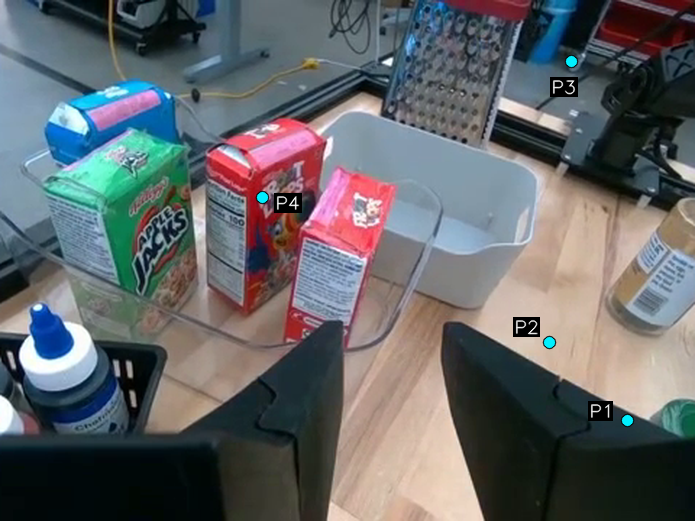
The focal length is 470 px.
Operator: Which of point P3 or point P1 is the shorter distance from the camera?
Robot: Point P1.
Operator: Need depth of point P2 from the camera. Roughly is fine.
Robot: 39 centimeters.
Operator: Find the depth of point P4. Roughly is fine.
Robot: 29 centimeters.
